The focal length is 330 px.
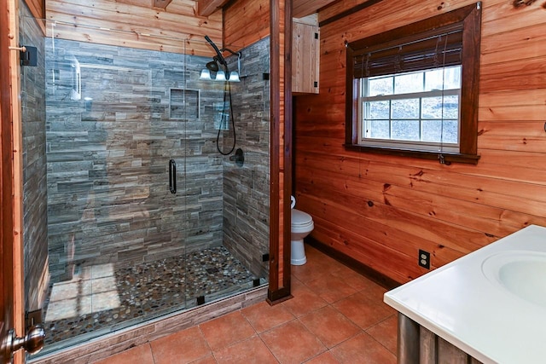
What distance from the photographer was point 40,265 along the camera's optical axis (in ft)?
7.67

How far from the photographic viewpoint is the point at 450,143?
2.25 meters

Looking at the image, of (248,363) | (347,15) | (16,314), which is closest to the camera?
(16,314)

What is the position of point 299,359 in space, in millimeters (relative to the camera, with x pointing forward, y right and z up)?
(1928, 153, -1041)

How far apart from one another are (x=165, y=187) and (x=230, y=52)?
1437 millimetres

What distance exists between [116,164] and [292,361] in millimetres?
2250

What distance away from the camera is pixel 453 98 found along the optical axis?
2.23 metres

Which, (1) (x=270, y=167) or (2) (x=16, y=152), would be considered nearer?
(2) (x=16, y=152)

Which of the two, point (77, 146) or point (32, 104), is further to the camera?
point (77, 146)

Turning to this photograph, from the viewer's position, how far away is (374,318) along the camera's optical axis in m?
2.33

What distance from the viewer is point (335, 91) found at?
3168 millimetres

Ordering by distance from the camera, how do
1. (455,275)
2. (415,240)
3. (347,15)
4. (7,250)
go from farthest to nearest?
(347,15) → (415,240) → (455,275) → (7,250)

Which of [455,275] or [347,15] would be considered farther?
[347,15]

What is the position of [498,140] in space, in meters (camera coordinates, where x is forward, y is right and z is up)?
(1.93, 1.32, 0.25)

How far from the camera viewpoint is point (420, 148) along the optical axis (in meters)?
2.47

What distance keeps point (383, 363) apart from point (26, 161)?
2.39 metres

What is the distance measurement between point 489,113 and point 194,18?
107 inches

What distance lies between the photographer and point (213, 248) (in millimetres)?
3414

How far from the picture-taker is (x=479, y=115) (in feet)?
6.62

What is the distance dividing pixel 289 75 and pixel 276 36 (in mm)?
288

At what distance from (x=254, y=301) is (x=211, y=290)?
1.15 feet

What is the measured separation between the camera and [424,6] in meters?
2.31

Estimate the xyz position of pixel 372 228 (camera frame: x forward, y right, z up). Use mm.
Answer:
(2861, 866, -401)
